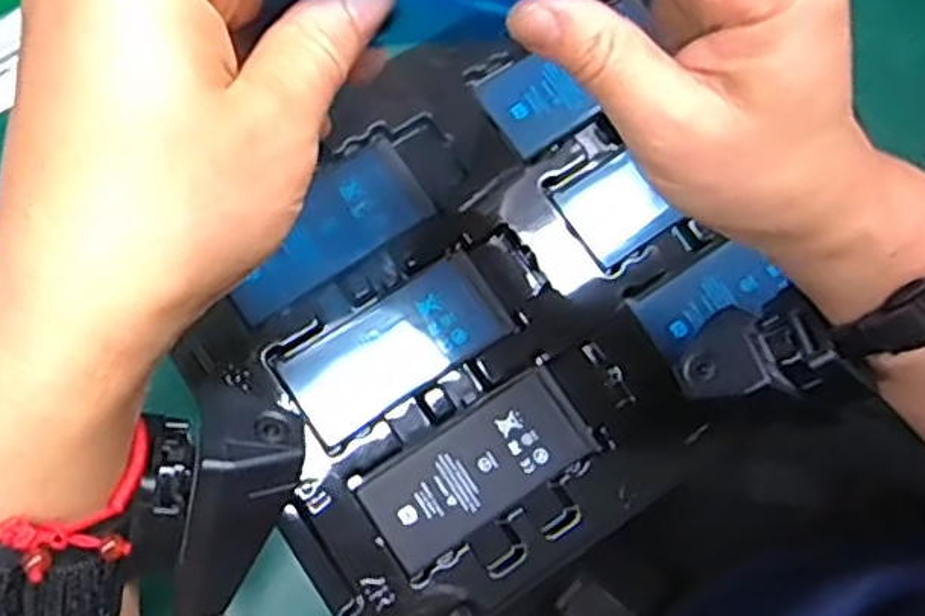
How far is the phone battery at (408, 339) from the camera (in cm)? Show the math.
Edges: (298, 407), (488, 287)
Physical size ≈ 9.8 cm
Size in pixels = √((488 - 298)² + (407 - 287)²) = 225 px
Focal length ≈ 880 px
Distance = focal length × physical size / size in pixels = 880 × 9.8 / 225 = 38.3 cm
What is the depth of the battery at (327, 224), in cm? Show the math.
Edges: (231, 295), (414, 176)
Physical size ≈ 9.7 cm
Size in pixels = √((414 - 231)² + (295 - 176)²) = 218 px
Distance = focal length × physical size / size in pixels = 880 × 9.7 / 218 = 39.2 cm
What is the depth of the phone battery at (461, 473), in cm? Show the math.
Edges: (380, 534), (566, 401)
Physical size ≈ 9.7 cm
Size in pixels = √((566 - 380)² + (534 - 401)²) = 229 px
Distance = focal length × physical size / size in pixels = 880 × 9.7 / 229 = 37.3 cm
